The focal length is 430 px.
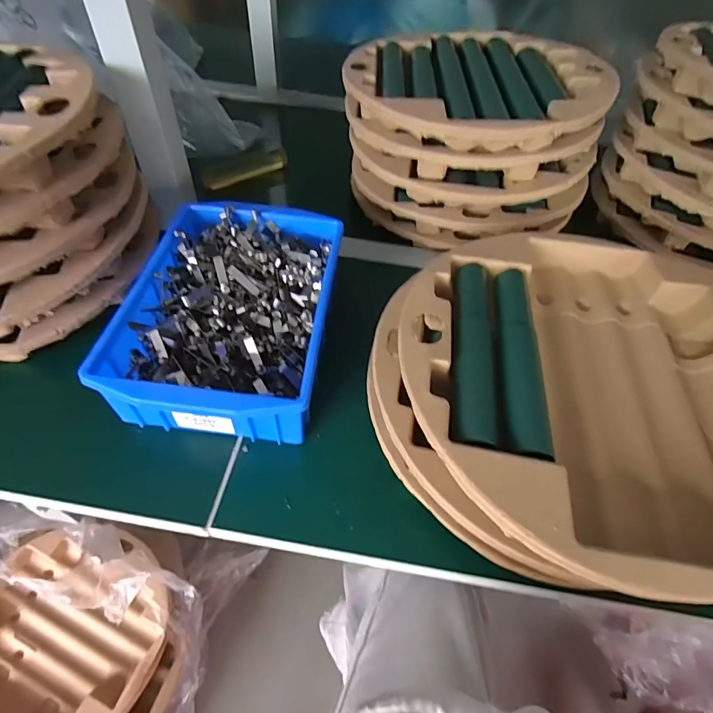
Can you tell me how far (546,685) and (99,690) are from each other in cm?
85.0

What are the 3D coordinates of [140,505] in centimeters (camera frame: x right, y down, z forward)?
(-17.8, 12.2, 35.8)

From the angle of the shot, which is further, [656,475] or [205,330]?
[205,330]

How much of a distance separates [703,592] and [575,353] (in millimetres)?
180

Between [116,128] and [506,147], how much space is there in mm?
381

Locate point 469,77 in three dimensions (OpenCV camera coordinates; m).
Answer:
(0.134, -0.333, 0.519)

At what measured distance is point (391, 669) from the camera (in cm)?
38.3

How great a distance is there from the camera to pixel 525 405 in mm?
301

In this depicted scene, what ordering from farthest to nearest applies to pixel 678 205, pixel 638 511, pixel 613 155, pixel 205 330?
pixel 613 155 > pixel 678 205 > pixel 205 330 > pixel 638 511

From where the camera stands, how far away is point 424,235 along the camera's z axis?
54.9 centimetres

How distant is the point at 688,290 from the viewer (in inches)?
15.05

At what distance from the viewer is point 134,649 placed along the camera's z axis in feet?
2.355

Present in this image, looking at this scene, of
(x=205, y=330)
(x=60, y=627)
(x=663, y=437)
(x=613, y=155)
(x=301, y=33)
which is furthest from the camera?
(x=301, y=33)

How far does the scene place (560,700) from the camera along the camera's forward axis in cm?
89.2

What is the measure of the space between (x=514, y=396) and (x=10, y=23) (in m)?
0.827

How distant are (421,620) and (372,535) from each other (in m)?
0.117

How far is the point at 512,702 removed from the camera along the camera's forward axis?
0.919 m

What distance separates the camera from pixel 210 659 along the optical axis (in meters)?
0.858

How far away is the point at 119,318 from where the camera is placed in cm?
36.6

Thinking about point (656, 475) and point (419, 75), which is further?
point (419, 75)

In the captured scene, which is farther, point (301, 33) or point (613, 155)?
point (301, 33)

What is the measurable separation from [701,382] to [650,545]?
15.6cm

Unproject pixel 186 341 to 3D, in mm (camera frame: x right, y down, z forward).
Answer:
(-156, -14, 399)
